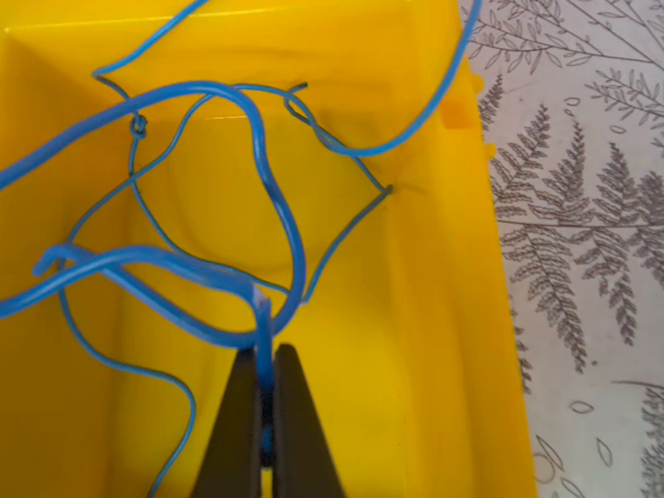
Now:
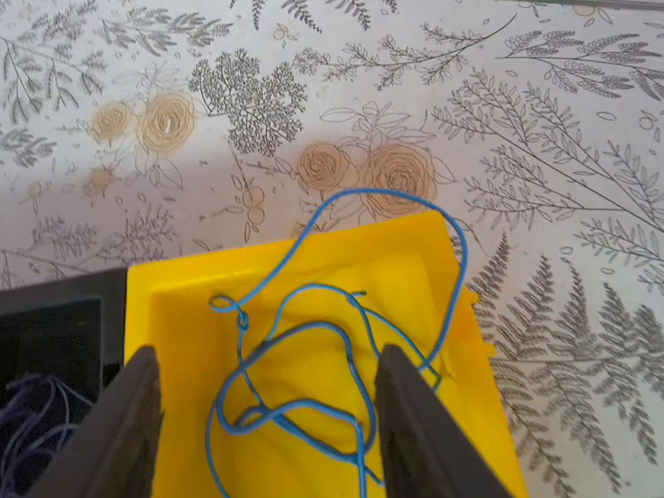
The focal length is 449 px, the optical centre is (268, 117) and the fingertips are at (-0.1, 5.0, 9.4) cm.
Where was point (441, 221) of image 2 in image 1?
out of view
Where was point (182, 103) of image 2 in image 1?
out of view
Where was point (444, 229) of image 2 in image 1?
out of view
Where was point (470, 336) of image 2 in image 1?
[464, 124]
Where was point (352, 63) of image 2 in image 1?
out of view
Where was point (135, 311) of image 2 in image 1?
out of view
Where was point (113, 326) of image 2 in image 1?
out of view
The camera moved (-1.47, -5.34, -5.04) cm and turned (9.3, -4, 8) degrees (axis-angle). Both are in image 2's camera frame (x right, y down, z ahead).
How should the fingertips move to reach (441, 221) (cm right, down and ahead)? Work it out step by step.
Same point in image 1: out of view, so can't triangulate
Depth by eye ~ 15.5 cm
Right of the camera ~ 6.0 cm
Down from the camera ~ 3.4 cm
From the fingertips = (right, down, depth) - fingertips = (6.0, 3.4, 15.5) - (-0.1, 5.0, 9.4) = (6.1, -1.6, 6.1) cm
Between the fingers? no
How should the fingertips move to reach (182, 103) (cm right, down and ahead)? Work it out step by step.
Same point in image 1: out of view, so can't triangulate
Depth by eye ~ 29.3 cm
Right of the camera = (x - centre x) * depth / focal length = (182 - 268) * 29.3 / 449 = -5.6 cm
Down from the camera = (y - centre y) * depth / focal length = (103 - 117) * 29.3 / 449 = -0.9 cm
From the fingertips = (right, down, depth) - fingertips = (-5.6, -0.9, 29.3) - (-0.1, 5.0, 9.4) = (-5.5, -5.9, 19.9) cm
Between the fingers? no
